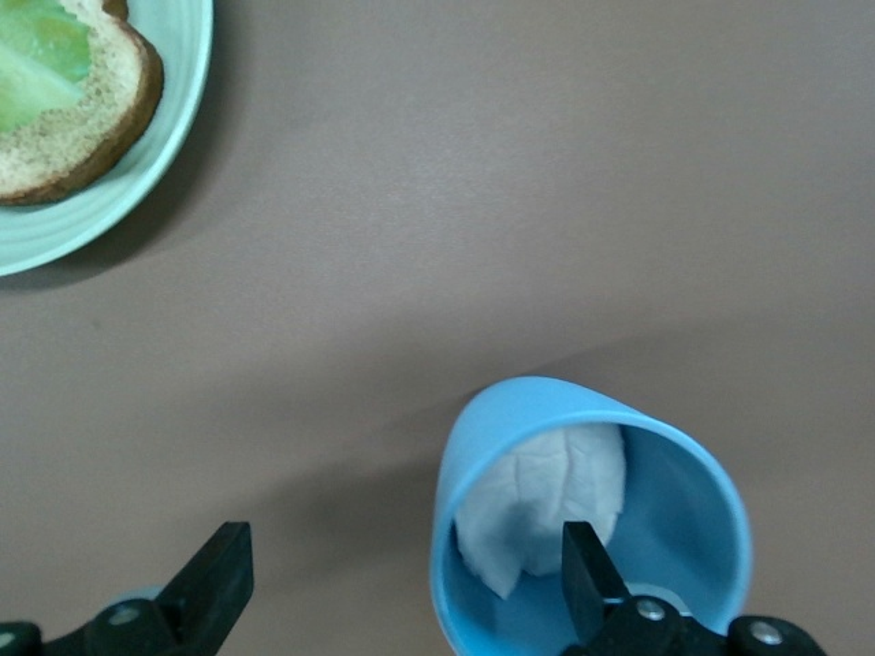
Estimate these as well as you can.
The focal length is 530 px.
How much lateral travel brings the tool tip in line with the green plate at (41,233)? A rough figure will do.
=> Estimate: 15cm to the left.
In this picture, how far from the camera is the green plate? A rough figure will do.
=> 20cm or so.
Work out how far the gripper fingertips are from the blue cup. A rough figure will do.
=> The gap is 8cm.
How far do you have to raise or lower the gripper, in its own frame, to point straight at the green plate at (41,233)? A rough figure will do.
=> Move 10cm up.
